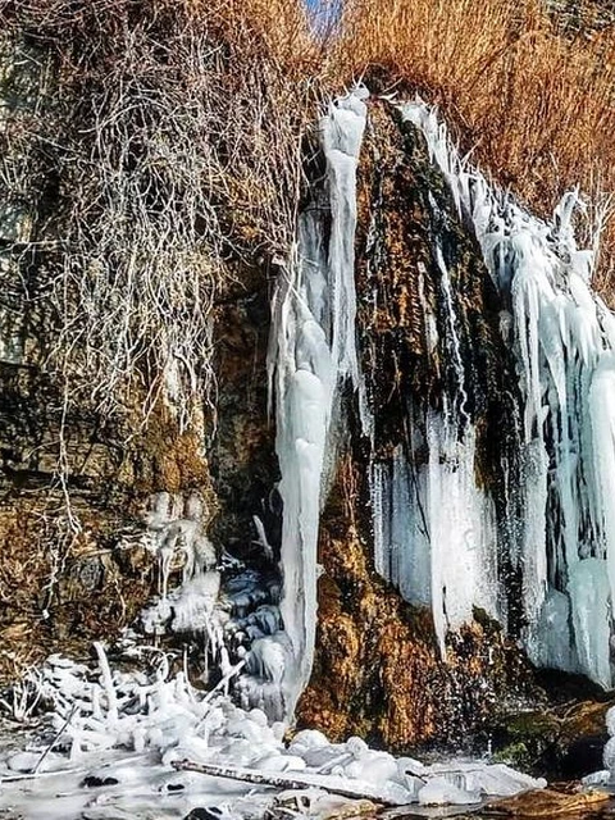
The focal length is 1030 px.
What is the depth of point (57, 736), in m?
3.855
